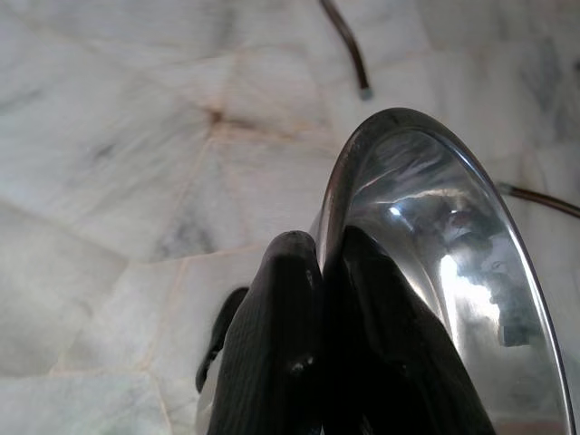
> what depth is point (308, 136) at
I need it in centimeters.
75.4 cm
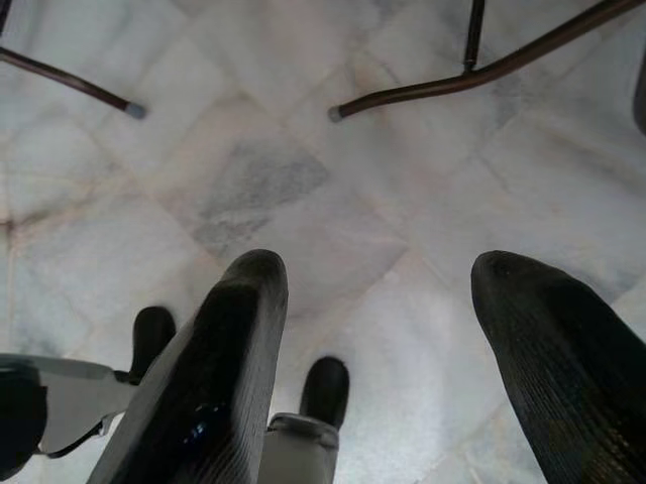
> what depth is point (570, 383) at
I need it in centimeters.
6.1 cm
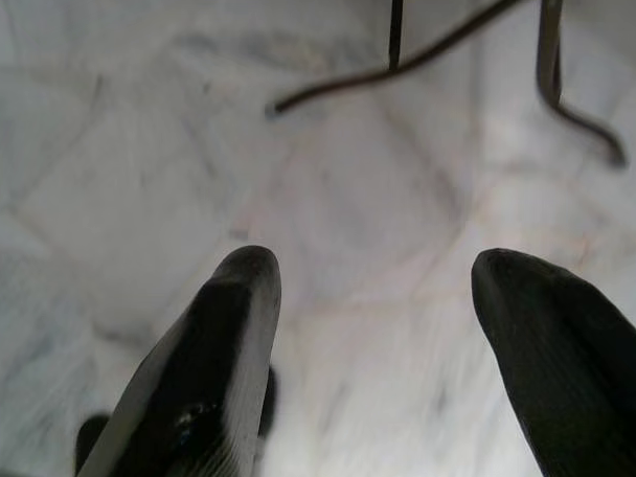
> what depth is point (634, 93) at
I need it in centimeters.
85.0 cm
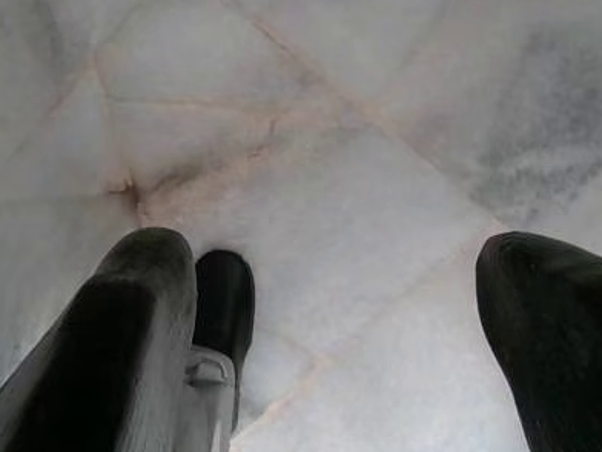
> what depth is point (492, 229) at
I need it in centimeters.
65.4 cm
